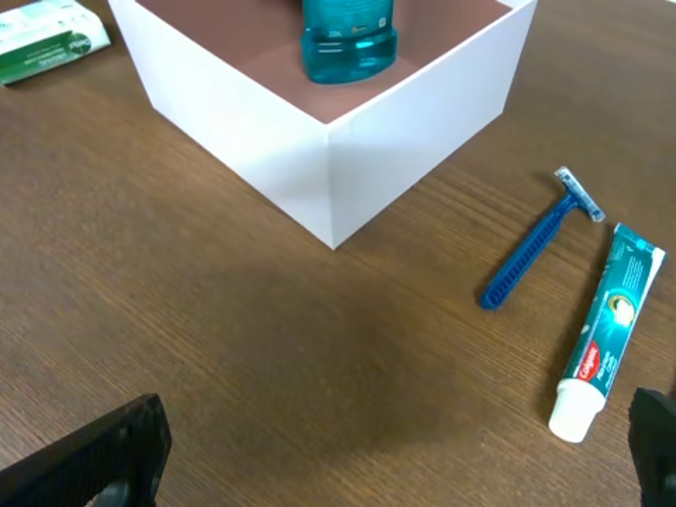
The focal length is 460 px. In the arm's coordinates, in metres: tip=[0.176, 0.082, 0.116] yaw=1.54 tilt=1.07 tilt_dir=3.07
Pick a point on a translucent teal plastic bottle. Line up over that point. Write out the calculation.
Translucent teal plastic bottle: at (349, 41)
Going straight down, the gripper lands: below the image
Offset right in the image ≈ -0.024 m
Offset up in the image ≈ 0.306 m
Image right, in the arm's axes = (cos(yaw), sin(yaw)) = (cos(1.54), sin(1.54)) = (0.031, 1.000)
Image up, in the arm's axes = (-sin(yaw), cos(yaw)) = (-1.000, 0.031)
Move = offset right × image right + offset up × image up = -0.024 × (0.031, 1.000) + 0.306 × (-1.000, 0.031) = (-0.307, -0.015) m
Goal = tip + move = (0.176, 0.082) + (-0.307, -0.015) = (-0.131, 0.067) m
Distance to move = √((-0.307)² + (-0.015)²) = 0.307 m
Lined up before the move (within 0.02 m)? 0.307 ≥ 0.02, so no
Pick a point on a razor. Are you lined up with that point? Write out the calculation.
Razor: at (578, 199)
Going straight down, the gripper lands: below the image
Offset right in the image ≈ 0.134 m
Offset up in the image ≈ 0.182 m
Image right, in the arm's axes = (cos(yaw), sin(yaw)) = (cos(1.54), sin(1.54)) = (0.031, 1.000)
Image up, in the arm's axes = (-sin(yaw), cos(yaw)) = (-1.000, 0.031)
Move = offset right × image right + offset up × image up = 0.134 × (0.031, 1.000) + 0.182 × (-1.000, 0.031) = (-0.178, 0.140) m
Goal = tip + move = (0.176, 0.082) + (-0.178, 0.140) = (-0.002, 0.222) m
Distance to move = √((-0.178)² + 0.140²) = 0.226 m
Lined up (within 0.02 m)? 0.226 ≥ 0.02, so no
